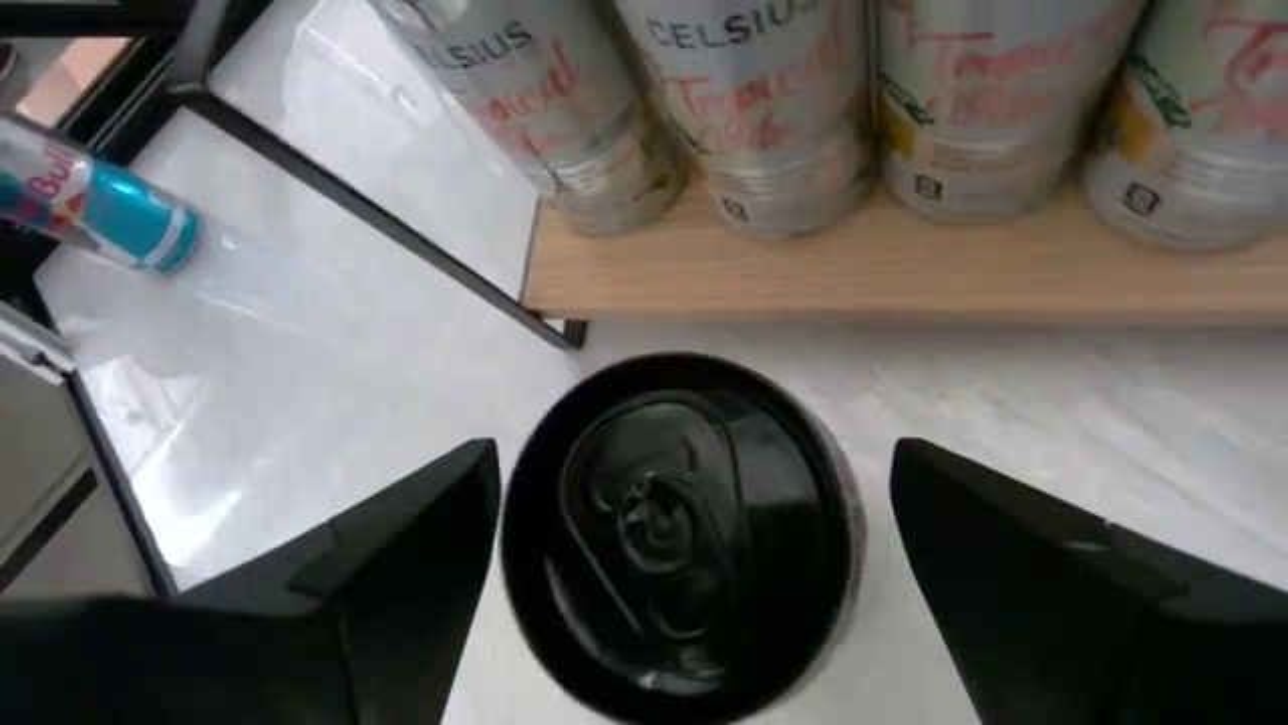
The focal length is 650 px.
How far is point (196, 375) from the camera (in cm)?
36.8
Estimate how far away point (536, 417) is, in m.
0.282
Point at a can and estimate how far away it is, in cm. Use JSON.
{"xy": [995, 69], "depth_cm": 14.4}
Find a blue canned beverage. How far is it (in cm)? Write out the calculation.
Position in the image: (69, 194)
Edge pixels: (72, 243), (105, 163)
Apparent span = sqrt((105 - 72)^2 + (243 - 163)^2) = 87 px
True span: about 4.7 cm
Distance = focal length * true span / apparent span = 650 * 4.7 / 87 = 35.1 cm
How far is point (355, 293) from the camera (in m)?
0.343
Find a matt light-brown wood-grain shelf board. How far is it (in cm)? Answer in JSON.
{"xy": [1049, 268], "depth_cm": 19.3}
